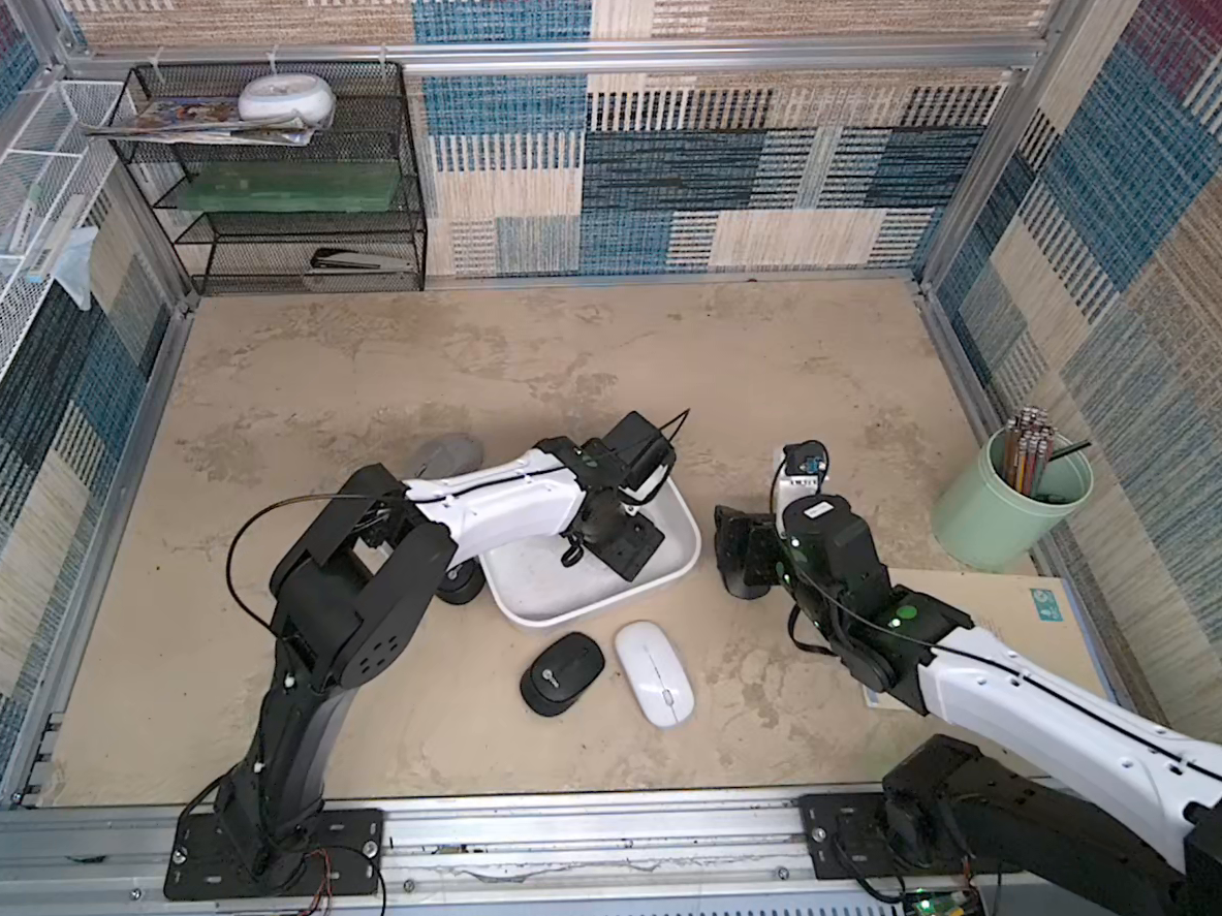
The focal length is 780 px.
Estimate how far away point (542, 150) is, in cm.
109.3
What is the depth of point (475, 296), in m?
1.23
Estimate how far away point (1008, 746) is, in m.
0.54
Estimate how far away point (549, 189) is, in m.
1.15
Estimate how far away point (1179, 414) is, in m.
0.80
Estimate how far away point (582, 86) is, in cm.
101.6
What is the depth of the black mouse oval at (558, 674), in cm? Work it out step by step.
Edge pixels: (528, 713), (589, 636)
True size: about 10.2 cm
Apparent size = sqrt((589 - 528)^2 + (713 - 636)^2) = 98 px
Depth = focal length * true size / apparent size = 780 * 10.2 / 98 = 81.2 cm
